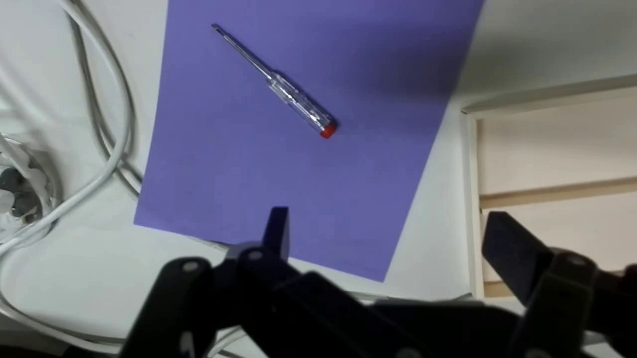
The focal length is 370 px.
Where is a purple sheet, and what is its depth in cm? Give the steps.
Pixel: (370, 53)
Endpoints: (161, 77), (433, 141)
Apparent span = sqrt((433 - 161)**2 + (141 - 77)**2) = 279 px
Physical span ~ 25.6 cm
Depth = focal length * physical span / apparent span = 370 * 25.6 / 279 = 33.9 cm
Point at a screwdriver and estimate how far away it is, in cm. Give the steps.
Pixel: (319, 120)
Endpoints: (214, 24), (333, 132)
Apparent span = sqrt((333 - 214)**2 + (132 - 24)**2) = 161 px
Physical span ~ 14.0 cm
Depth = focal length * physical span / apparent span = 370 * 14.0 / 161 = 32.2 cm
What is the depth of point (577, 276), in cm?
10.7
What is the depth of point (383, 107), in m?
0.327
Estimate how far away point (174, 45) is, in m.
0.326
